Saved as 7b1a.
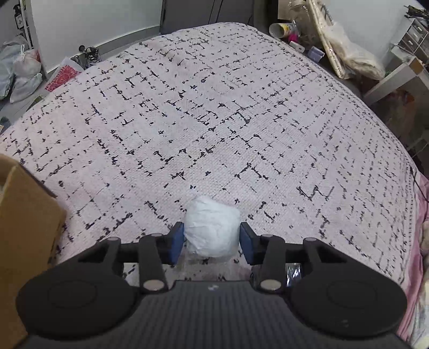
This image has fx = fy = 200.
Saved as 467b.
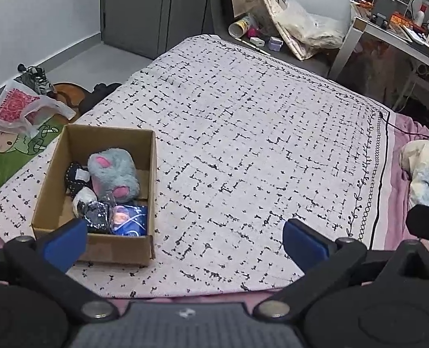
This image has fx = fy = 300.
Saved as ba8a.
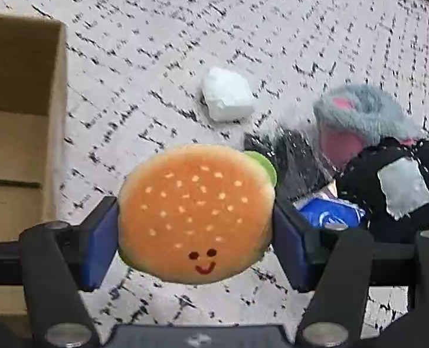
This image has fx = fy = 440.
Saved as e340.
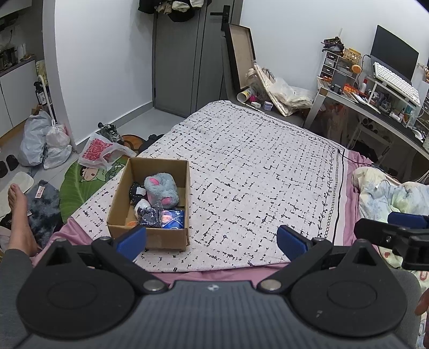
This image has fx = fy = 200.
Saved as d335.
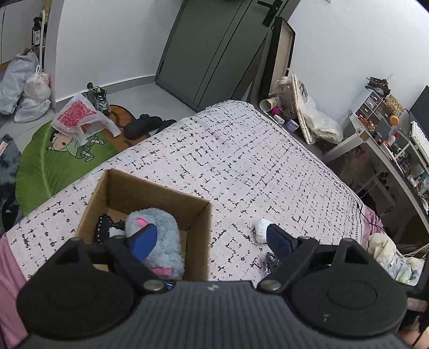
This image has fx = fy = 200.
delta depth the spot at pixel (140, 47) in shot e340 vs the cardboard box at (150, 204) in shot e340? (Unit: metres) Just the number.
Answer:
0.873
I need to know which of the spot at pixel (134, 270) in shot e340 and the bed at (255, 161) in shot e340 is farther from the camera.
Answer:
bed at (255, 161) in shot e340
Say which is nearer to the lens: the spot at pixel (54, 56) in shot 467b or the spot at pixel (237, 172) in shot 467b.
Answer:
spot at pixel (237, 172) in shot 467b
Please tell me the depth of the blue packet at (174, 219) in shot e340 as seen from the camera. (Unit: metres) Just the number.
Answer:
0.420
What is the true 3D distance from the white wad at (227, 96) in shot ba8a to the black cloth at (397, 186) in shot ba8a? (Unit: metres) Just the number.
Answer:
0.207
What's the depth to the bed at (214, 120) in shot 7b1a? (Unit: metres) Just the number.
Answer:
0.235
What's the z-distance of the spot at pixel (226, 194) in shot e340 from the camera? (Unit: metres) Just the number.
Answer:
0.533
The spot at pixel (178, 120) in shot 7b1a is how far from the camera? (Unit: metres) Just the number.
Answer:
0.228
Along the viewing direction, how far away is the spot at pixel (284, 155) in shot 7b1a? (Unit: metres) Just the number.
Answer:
0.231
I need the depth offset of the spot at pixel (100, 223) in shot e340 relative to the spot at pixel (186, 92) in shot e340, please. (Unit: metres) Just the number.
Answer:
-1.185
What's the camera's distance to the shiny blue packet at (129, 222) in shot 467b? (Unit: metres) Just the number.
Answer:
0.417
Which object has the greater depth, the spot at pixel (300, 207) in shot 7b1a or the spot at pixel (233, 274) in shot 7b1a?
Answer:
spot at pixel (300, 207) in shot 7b1a
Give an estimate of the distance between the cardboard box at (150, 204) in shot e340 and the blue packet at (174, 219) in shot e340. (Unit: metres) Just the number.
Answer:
0.073
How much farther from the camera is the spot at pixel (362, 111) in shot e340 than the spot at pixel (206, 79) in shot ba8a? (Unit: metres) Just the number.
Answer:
0.305
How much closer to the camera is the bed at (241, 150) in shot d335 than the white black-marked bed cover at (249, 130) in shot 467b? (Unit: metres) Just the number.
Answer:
0.113
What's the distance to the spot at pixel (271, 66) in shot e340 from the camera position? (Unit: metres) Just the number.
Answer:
1.153
